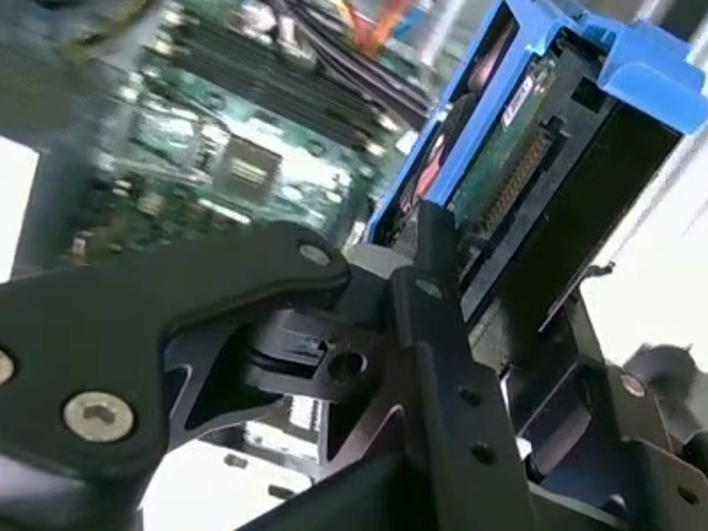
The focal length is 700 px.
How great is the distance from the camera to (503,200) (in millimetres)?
143

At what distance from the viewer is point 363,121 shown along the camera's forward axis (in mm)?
500

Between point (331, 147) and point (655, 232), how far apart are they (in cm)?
27.1

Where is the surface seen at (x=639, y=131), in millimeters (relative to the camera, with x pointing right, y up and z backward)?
(52, 25, -125)

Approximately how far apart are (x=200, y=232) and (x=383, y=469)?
488 mm

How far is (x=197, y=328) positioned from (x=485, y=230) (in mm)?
75

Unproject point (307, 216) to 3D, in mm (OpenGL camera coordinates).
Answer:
(-34, 36, -543)

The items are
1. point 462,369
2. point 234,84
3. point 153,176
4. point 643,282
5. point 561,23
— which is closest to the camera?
point 462,369

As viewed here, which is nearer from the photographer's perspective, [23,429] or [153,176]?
[23,429]

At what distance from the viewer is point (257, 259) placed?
0.10 metres

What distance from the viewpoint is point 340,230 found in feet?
1.78

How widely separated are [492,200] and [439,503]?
8.6cm

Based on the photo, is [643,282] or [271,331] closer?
[271,331]

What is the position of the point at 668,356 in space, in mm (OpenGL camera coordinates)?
(286, -82, -606)

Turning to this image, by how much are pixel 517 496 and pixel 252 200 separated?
47.6 cm

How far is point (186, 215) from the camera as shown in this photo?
54.6cm

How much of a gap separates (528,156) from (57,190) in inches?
14.47

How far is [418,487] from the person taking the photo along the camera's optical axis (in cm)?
7.7

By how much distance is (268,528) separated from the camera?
0.230ft

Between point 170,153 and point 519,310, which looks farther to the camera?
point 170,153

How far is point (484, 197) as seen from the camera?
5.88 inches

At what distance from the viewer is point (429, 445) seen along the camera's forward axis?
0.261 ft

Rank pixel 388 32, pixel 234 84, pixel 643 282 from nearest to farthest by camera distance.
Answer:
1. pixel 388 32
2. pixel 234 84
3. pixel 643 282
